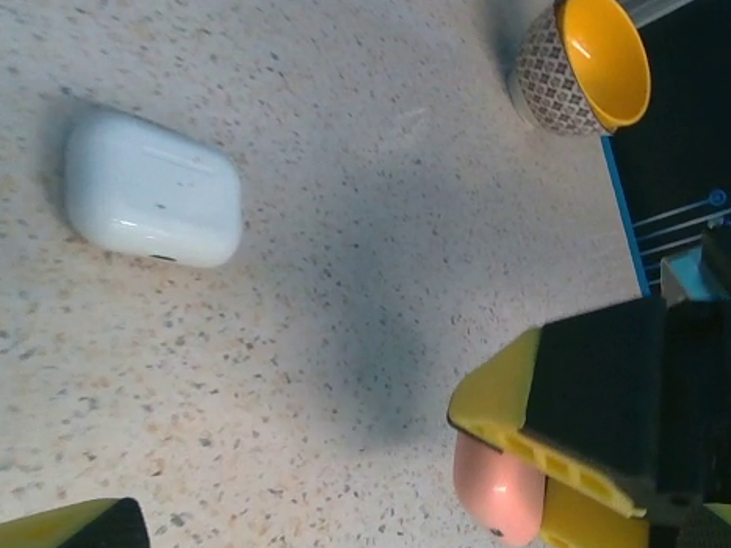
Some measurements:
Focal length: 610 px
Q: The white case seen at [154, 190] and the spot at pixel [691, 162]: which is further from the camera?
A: spot at pixel [691, 162]
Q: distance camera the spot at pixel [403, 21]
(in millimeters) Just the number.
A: 403
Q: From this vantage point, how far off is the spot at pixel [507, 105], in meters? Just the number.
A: 0.500
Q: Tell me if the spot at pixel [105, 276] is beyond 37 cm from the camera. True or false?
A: False.
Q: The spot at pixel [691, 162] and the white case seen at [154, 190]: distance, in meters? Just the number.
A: 0.670
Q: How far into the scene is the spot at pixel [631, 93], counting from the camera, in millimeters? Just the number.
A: 508
